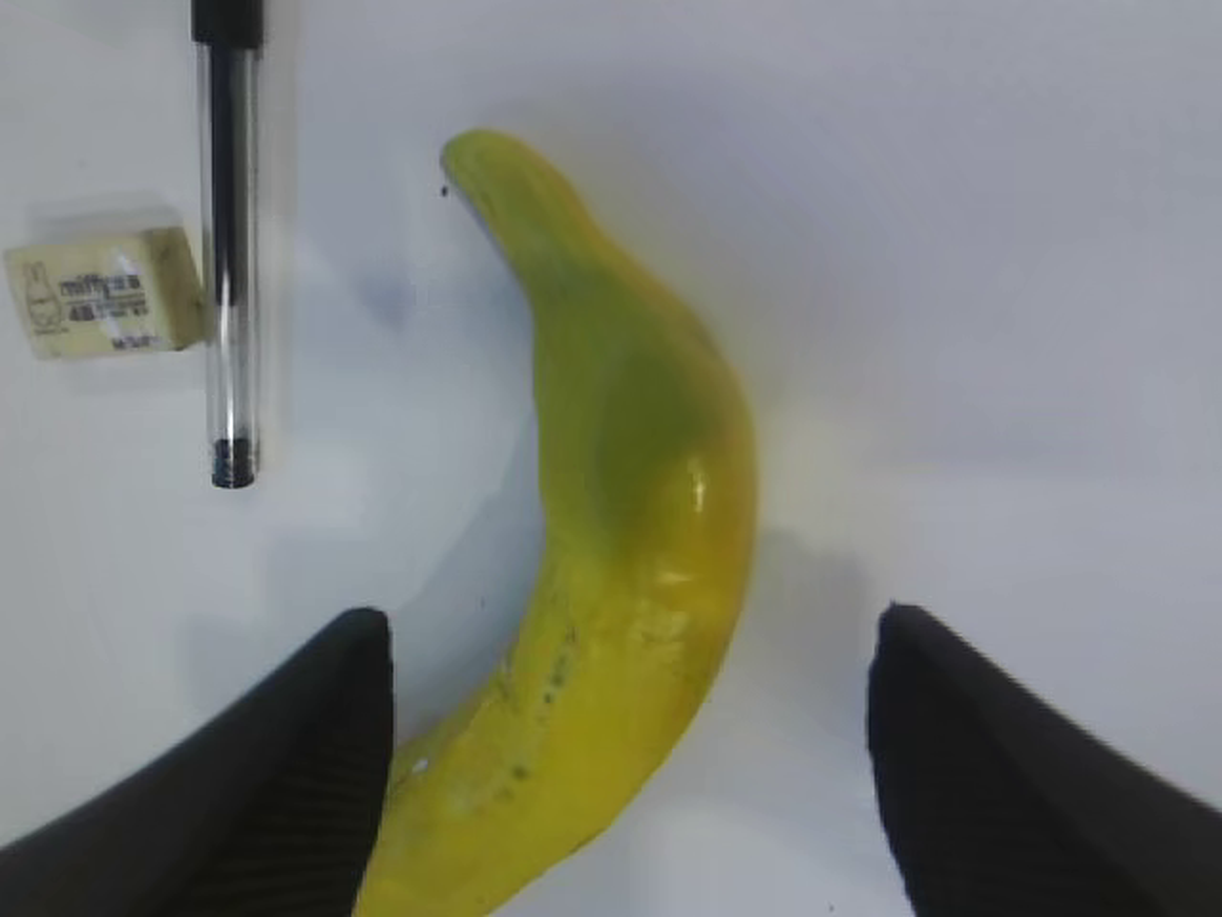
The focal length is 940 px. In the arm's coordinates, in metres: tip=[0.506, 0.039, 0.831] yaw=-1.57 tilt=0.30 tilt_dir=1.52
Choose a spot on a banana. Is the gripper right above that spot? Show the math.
Banana: pixel (638, 478)
Spot straight below the gripper: (671, 599)
Error right in the image: about -0.006 m
Error up in the image: about 0.017 m
Image right, in the arm's axes = (cos(yaw), sin(yaw)) = (cos(-1.57), sin(-1.57)) = (0.001, -1.000)
Image up, in the arm's axes = (-sin(yaw), cos(yaw)) = (1.000, 0.001)
Move = error right * image right + error up * image up = -0.006 * (0.001, -1.000) + 0.017 * (1.000, 0.001) = (0.017, 0.006) m
New position = tip + move = (0.506, 0.039) + (0.017, 0.006) = (0.523, 0.045) m
Distance to move = sqrt(0.017^2 + 0.006^2) = 0.018 m
Lined up (within 0.02 m)? 0.018 < 0.02, so yes
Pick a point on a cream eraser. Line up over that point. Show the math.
Cream eraser: pixel (107, 293)
Spot straight below the gripper: (671, 599)
Error right in the image: about -0.112 m
Error up in the image: about 0.034 m
Image right, in the arm's axes = (cos(yaw), sin(yaw)) = (cos(-1.57), sin(-1.57)) = (0.001, -1.000)
Image up, in the arm's axes = (-sin(yaw), cos(yaw)) = (1.000, 0.001)
Move = error right * image right + error up * image up = -0.112 * (0.001, -1.000) + 0.034 * (1.000, 0.001) = (0.034, 0.112) m
New position = tip + move = (0.506, 0.039) + (0.034, 0.112) = (0.540, 0.151) m
Distance to move = sqrt(0.034^2 + 0.112^2) = 0.117 m
Lined up before the move (within 0.02 m)? 0.117 >= 0.02, so no
